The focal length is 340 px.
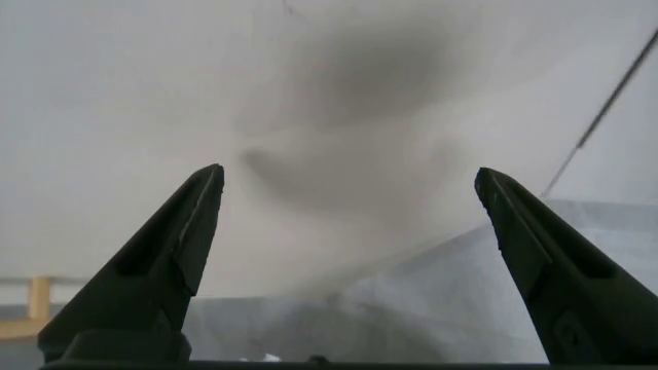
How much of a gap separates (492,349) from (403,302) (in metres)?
0.173

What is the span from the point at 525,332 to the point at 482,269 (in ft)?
0.397

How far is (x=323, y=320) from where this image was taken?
73.7 centimetres

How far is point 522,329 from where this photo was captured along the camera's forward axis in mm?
579

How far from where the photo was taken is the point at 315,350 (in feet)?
2.376

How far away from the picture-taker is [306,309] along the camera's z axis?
76.1cm

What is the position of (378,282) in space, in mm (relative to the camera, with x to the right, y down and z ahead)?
(111, 204, 710)

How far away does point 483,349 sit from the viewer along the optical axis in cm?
59.4

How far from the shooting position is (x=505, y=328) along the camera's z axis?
59.1cm

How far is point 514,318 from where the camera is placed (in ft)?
1.936

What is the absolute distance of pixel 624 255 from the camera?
21.82 inches

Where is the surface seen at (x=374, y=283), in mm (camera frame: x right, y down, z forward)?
(102, 208, 714)

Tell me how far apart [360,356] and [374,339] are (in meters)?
0.045

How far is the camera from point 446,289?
65.1 centimetres

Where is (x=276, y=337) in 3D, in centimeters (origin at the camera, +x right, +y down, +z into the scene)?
(-11.5, 35.0, 77.1)
